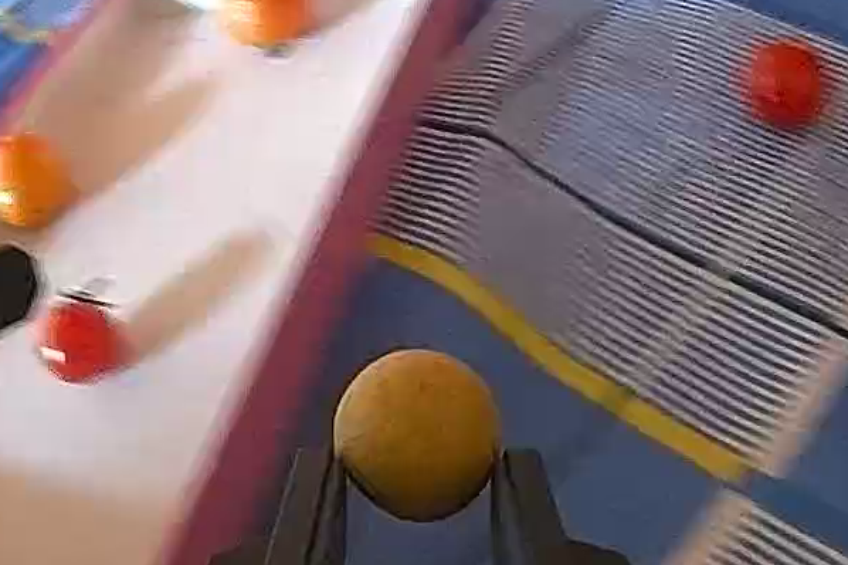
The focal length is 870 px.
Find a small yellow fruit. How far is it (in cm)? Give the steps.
Pixel: (416, 432)
Endpoints: (380, 509), (455, 359)
Size in the image = √((455 − 380)² + (509 − 359)²) = 168 px
Actual size ≈ 2.3 cm
Depth = focal length × actual size ÷ size in the image = 870 × 2.3 ÷ 168 = 11.9 cm
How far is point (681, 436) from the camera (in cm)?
20.0
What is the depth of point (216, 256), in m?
0.286
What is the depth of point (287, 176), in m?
0.302
